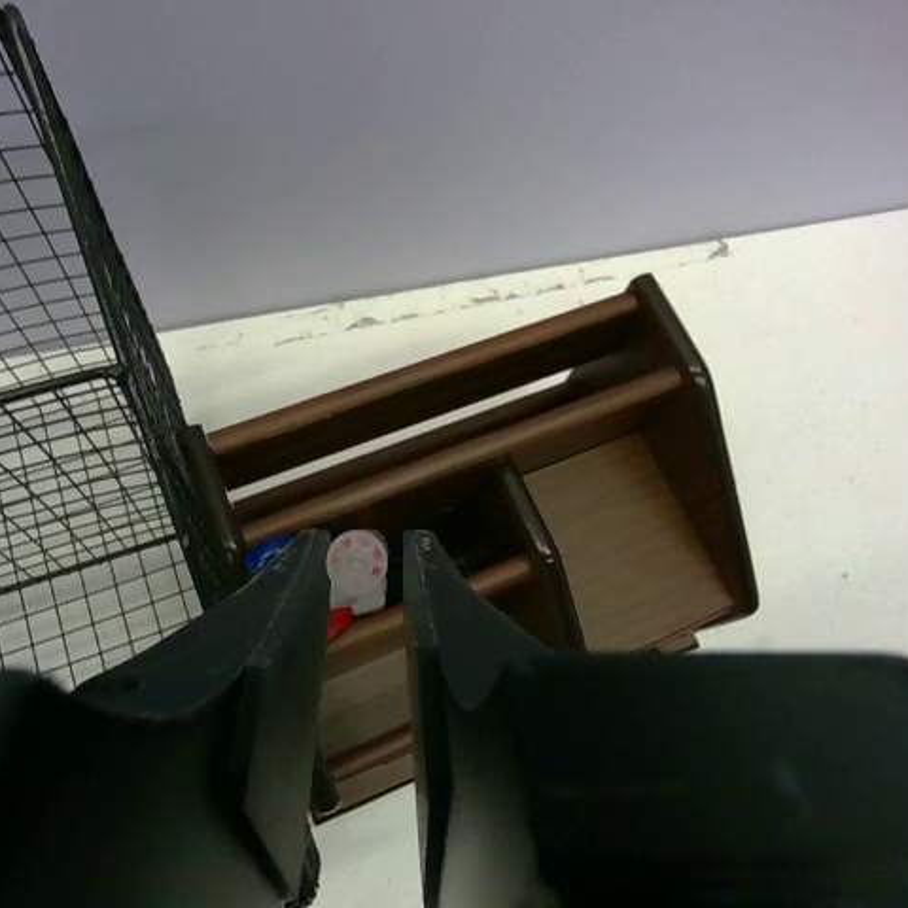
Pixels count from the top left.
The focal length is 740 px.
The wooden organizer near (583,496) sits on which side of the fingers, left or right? right
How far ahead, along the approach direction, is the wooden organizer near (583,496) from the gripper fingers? 96 mm
